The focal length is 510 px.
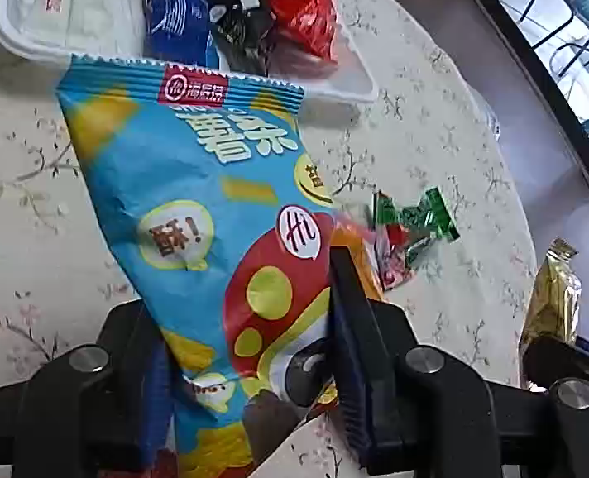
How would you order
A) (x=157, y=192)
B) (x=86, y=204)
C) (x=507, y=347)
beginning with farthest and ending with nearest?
(x=507, y=347) > (x=86, y=204) > (x=157, y=192)

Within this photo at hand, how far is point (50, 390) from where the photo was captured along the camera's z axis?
0.246 feet

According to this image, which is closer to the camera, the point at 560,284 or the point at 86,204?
the point at 560,284

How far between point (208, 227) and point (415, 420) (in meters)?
0.05

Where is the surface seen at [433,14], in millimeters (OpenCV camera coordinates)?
(638, -968, 2055)

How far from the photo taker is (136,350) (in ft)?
0.29

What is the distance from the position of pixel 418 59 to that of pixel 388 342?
1.806 feet

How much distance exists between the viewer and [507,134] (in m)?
1.93

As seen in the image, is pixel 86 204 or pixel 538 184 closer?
pixel 86 204

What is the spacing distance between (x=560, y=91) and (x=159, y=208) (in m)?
2.88

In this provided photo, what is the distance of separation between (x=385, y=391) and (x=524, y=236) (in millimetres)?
494

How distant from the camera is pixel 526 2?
2654 millimetres

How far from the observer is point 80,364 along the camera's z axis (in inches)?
3.23

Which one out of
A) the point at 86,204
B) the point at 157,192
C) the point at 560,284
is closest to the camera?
the point at 157,192

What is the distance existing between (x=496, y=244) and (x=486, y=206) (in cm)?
4.6

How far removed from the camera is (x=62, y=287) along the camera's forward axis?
0.24 metres

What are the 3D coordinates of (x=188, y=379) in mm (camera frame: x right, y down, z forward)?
(-20, 28, 96)

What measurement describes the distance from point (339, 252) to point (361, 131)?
13.53 inches

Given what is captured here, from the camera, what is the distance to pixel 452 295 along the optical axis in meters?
0.41

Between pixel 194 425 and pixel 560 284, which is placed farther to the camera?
pixel 560 284

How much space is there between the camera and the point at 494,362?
0.40 meters

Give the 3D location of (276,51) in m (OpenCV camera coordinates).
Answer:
(-0.013, -0.147, 0.383)

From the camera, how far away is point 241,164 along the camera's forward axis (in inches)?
4.25
